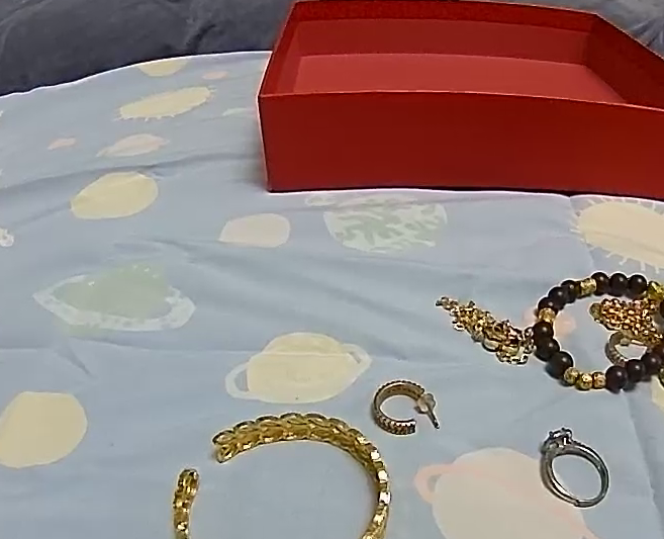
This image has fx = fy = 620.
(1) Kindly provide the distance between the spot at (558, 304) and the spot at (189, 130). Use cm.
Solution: ~24.5 cm.
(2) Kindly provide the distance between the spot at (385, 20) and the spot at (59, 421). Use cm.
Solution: ~40.1 cm.
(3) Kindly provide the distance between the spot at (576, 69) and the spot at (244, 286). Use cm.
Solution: ~37.3 cm.
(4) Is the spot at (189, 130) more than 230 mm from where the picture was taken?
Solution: Yes.
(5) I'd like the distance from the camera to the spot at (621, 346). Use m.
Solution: ~0.210 m.
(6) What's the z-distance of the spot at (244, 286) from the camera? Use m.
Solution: ~0.239 m.
